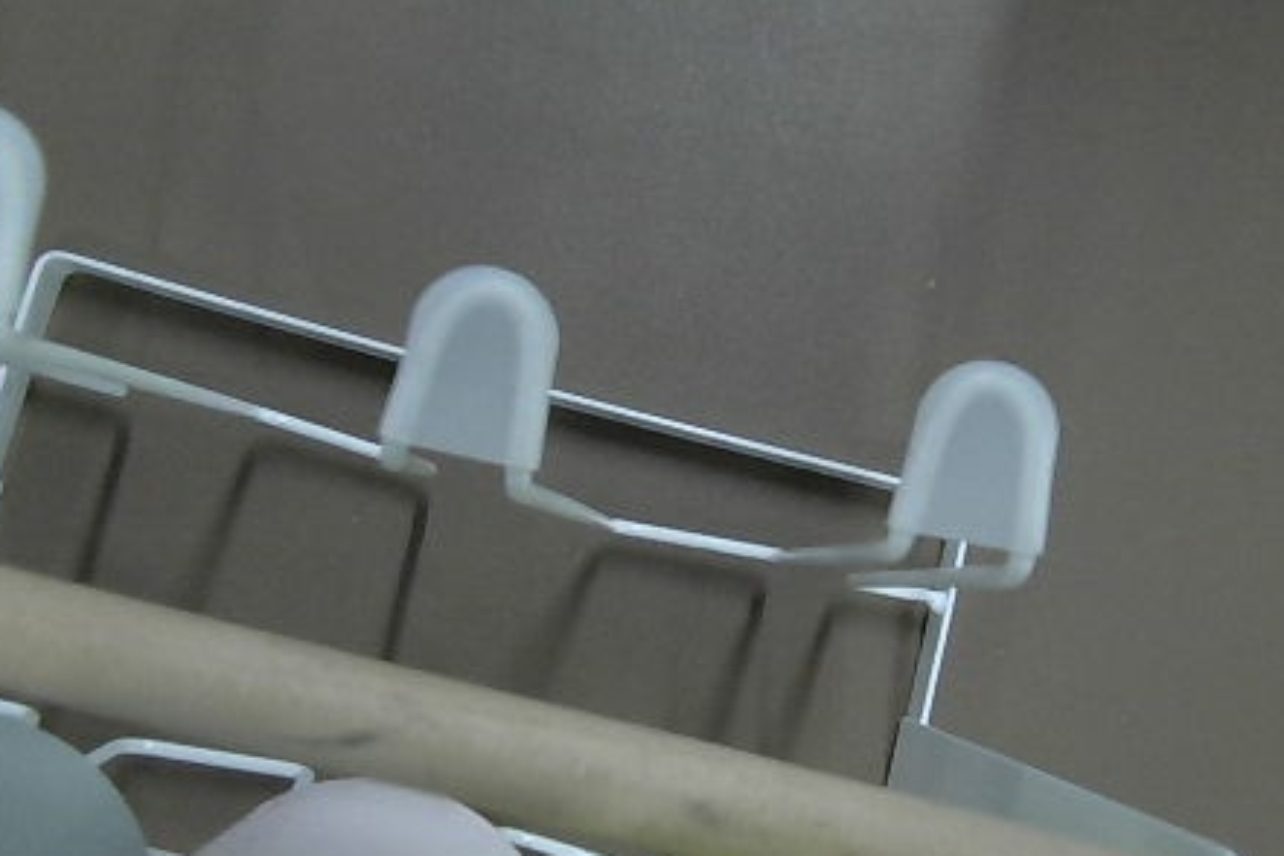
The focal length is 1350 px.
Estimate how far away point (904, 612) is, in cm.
33.7
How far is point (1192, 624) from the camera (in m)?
0.343
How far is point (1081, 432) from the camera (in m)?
0.344
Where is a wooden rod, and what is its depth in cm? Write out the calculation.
Position in the image: (537, 764)
Endpoints: (467, 803), (496, 690)
Size in pixels = sqrt((496 - 467)**2 + (803 - 690)**2) = 117 px
Actual size ~ 1.3 cm
Distance = focal length * actual size / size in pixels = 1350 * 1.3 / 117 = 15.0 cm
